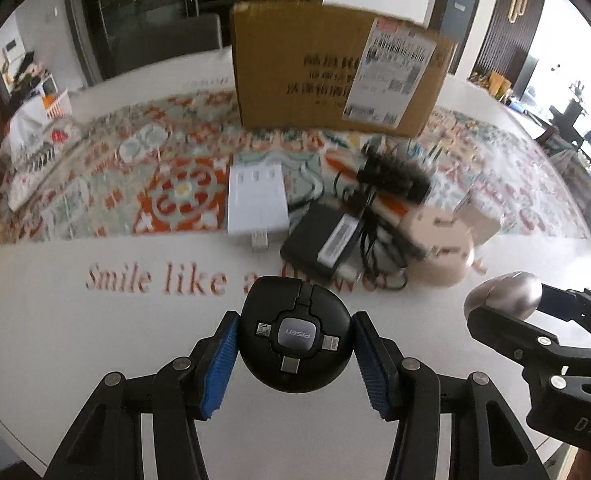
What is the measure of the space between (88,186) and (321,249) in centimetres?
30.9

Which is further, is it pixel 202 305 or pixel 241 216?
pixel 241 216

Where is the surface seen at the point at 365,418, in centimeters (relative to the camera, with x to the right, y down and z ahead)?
(4.8, 12.2, 13.3)

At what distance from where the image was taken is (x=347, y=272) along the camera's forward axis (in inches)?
7.16

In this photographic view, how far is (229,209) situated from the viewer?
19.7cm

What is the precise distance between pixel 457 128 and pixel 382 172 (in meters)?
0.271

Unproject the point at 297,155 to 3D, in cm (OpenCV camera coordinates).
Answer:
(0.2, -9.1, 25.7)

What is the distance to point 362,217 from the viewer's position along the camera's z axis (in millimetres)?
193

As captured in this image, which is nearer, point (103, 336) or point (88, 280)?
point (103, 336)

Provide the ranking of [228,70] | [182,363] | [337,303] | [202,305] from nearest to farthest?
1. [182,363]
2. [337,303]
3. [202,305]
4. [228,70]

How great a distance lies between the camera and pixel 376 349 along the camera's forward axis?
84mm

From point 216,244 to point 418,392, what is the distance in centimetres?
18.0

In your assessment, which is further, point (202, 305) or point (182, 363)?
point (202, 305)

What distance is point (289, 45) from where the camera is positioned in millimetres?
185

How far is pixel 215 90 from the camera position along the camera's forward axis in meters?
0.350

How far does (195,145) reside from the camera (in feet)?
0.873

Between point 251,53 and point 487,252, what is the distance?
12.37 inches

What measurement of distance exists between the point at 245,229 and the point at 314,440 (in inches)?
6.42

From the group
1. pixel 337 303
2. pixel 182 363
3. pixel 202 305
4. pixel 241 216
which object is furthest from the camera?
pixel 241 216

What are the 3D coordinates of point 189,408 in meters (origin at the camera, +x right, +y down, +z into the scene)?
(-0.033, 0.051, 0.058)

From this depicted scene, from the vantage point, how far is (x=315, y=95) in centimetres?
23.8

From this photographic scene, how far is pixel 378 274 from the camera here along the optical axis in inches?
7.43

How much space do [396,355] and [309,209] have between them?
12.4cm
